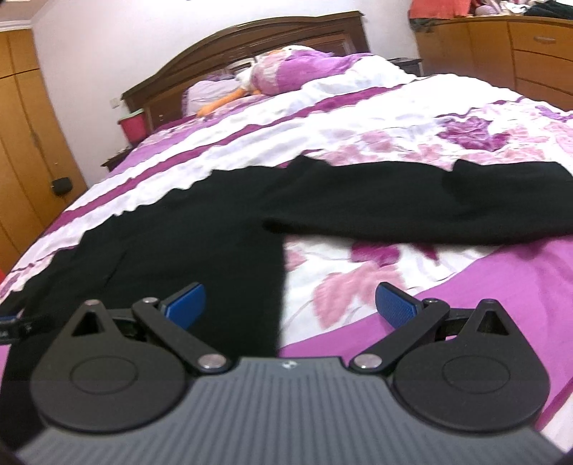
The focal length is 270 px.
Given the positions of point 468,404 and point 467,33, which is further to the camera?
point 467,33

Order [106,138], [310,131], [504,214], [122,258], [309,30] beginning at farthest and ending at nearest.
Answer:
[106,138] → [309,30] → [310,131] → [122,258] → [504,214]

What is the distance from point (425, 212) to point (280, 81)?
3.284ft

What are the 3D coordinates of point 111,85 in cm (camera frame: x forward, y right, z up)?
(177.3, -162.5, 122.4)

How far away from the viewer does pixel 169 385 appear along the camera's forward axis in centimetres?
4.4

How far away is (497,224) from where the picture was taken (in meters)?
0.16

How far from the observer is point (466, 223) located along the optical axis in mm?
173

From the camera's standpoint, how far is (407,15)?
64.26 inches

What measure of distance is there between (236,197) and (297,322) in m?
0.20

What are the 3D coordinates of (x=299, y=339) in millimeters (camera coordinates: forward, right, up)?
(153, 6, -74)

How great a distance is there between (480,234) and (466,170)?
0.09m

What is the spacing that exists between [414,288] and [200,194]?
0.32 m

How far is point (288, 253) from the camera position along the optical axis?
22.1cm

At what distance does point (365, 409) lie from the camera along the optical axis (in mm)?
40

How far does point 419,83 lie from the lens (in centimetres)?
48.0

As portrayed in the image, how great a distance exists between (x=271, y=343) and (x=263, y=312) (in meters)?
0.03

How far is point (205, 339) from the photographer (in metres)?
0.17

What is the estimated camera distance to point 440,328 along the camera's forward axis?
7.5cm

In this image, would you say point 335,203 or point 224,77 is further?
point 224,77

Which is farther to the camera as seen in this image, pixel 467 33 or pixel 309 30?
pixel 309 30

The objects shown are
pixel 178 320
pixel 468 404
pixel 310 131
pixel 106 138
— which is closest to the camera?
pixel 468 404

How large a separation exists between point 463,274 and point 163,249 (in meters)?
0.29

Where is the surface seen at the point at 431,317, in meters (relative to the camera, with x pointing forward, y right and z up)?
(0.072, 0.045, -0.031)
